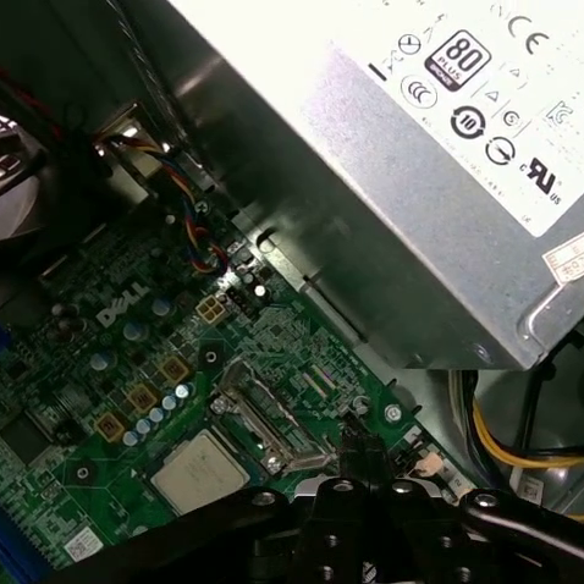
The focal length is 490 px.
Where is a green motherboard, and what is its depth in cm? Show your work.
Location: (163, 372)
Edge pixels: (48, 560), (325, 322)
Apparent size = sqrt((325 - 48)^2 + (560 - 322)^2) = 365 px
Real size: about 16.0 cm
Distance = focal length * real size / apparent size = 490 * 16.0 / 365 = 21.5 cm
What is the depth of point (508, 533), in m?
0.094
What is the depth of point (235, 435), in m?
0.219
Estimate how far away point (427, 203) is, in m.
0.091
